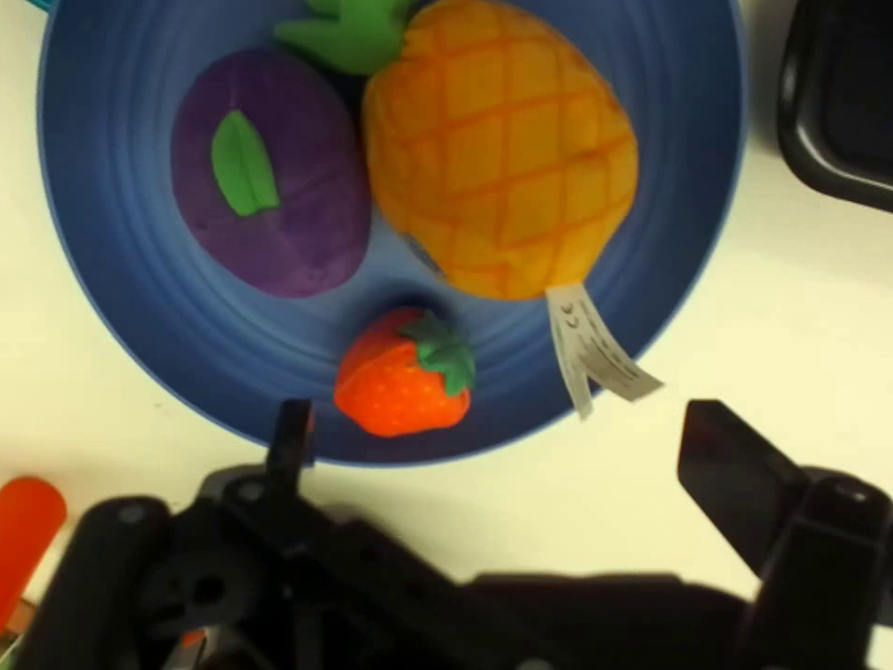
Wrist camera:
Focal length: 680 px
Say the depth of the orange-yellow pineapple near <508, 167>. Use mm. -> 196
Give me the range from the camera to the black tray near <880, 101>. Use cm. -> 24.2
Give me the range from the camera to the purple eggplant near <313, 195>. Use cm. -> 21.8
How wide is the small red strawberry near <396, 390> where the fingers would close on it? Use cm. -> 5.2
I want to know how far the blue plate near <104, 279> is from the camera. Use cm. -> 27.2
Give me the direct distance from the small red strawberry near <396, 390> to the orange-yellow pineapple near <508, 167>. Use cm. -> 9.8
